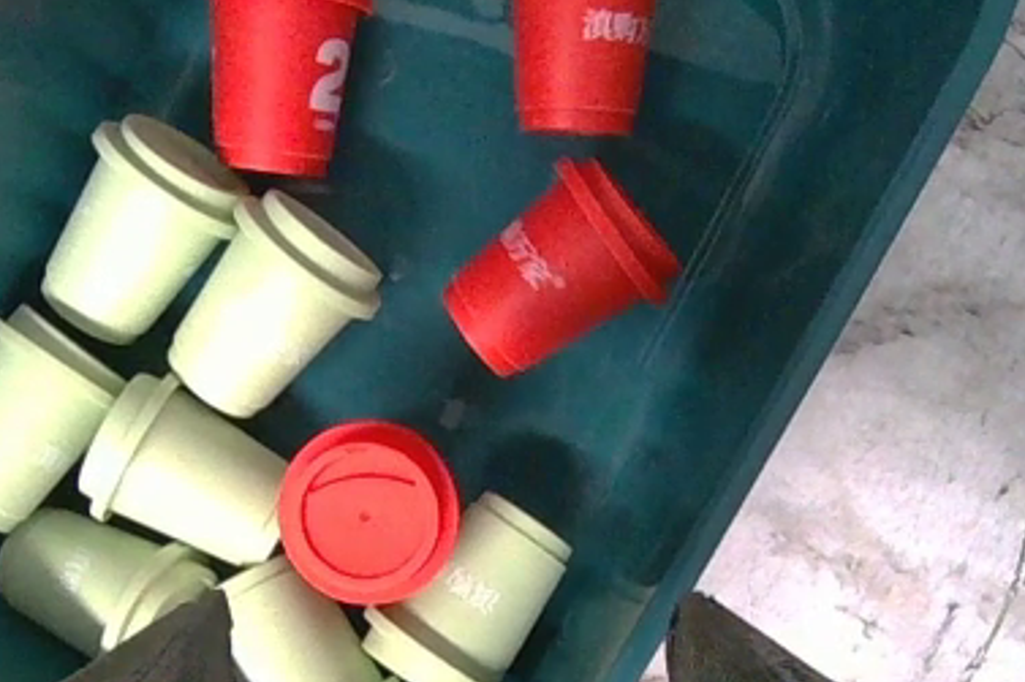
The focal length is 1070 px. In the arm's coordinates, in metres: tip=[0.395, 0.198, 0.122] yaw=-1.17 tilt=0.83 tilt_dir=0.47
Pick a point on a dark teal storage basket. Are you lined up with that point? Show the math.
Dark teal storage basket: at (895, 169)
Where the gripper would land if lowered vertically: (466, 568)
Gap right in the picture ≈ 0.075 m
Gap up in the picture ≈ 0.072 m
Picture right, in the arm's axes = (cos(yaw), sin(yaw)) = (cos(-1.17), sin(-1.17)) = (0.390, -0.921)
Picture up, in the arm's axes = (-sin(yaw), cos(yaw)) = (0.921, 0.390)
Move = gap right * picture right + gap up * picture up = 0.075 * (0.390, -0.921) + 0.072 * (0.921, 0.390) = (0.096, -0.041) m
New position = tip + move = (0.395, 0.198) + (0.096, -0.041) = (0.491, 0.157) m
Distance to move = sqrt(0.096^2 + (-0.041)^2) = 0.104 m
Lined up (within 0.02 m)? 0.104 >= 0.02, so no
